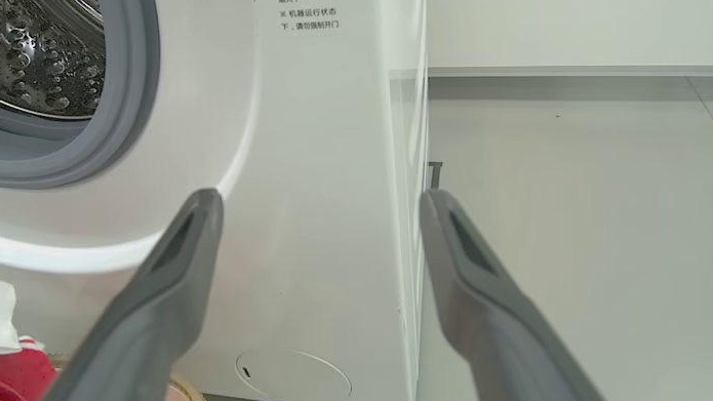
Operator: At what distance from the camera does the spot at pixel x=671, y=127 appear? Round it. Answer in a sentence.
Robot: The range from the camera to the spot at pixel x=671, y=127 is 0.85 meters.
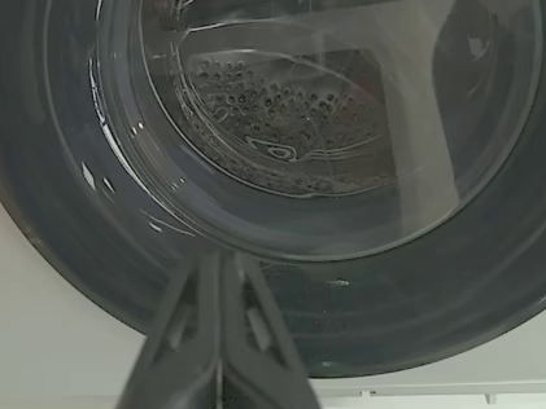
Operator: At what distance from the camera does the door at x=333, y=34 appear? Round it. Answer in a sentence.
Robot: The range from the camera to the door at x=333, y=34 is 0.45 meters.
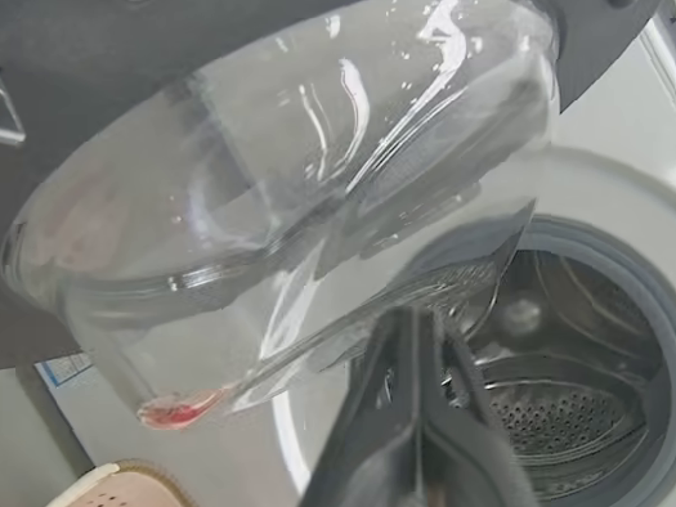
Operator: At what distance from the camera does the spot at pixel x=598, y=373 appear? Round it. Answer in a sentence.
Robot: The range from the camera to the spot at pixel x=598, y=373 is 0.55 meters.
